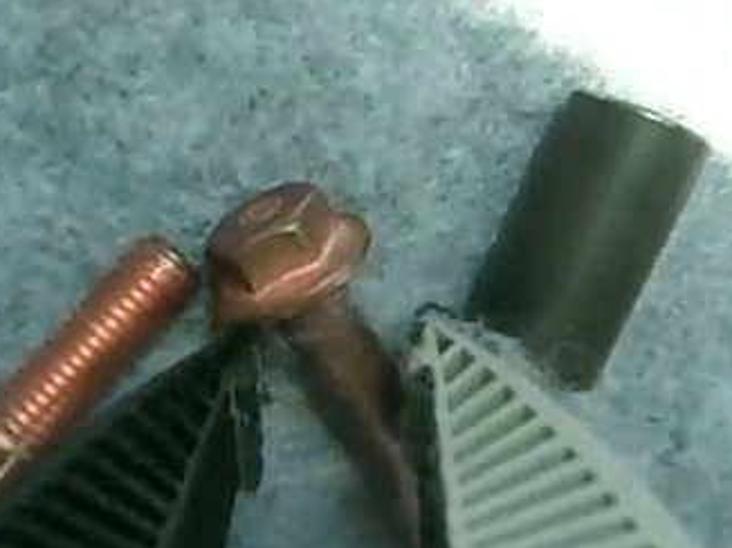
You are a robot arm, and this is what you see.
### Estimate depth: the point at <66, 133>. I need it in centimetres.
I'd estimate 11.9 centimetres.

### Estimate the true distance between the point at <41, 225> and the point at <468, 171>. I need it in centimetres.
They're about 5.4 centimetres apart.

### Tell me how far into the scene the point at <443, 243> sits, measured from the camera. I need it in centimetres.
The camera is 13.4 centimetres from the point at <443, 243>.

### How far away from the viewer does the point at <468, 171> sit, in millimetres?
Maybe 132 millimetres.

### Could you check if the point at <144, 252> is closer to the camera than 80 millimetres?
no

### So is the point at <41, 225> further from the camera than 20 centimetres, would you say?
no

